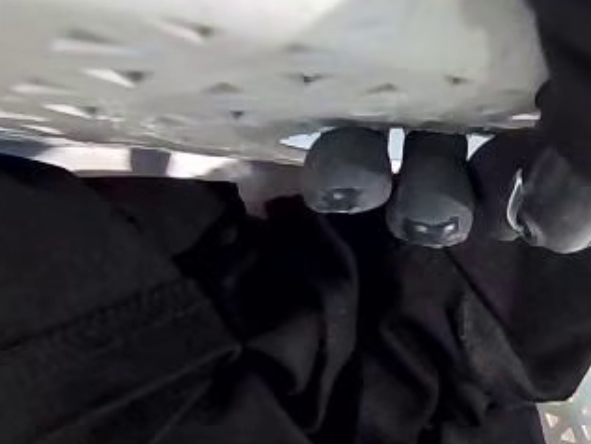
Where along the depth axis is pixel (109, 323), counting from the camera, in inches? Answer in JSON.
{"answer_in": 4.4}
Estimate depth: pixel (446, 125). [inches] Answer in JSON.
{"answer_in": 3.9}
Distance of pixel (573, 172) relative to pixel (446, 125), in inches? Answer in JSON.
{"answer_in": 1.2}
Farther one, pixel (573, 172) or pixel (390, 172)? Answer in JSON.
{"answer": "pixel (390, 172)"}
Depth reading at pixel (135, 209), in inches? Answer in JSON.
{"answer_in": 5.7}
Need depth of pixel (508, 140) from the camera. [inches] Answer in JSON.
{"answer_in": 4.0}
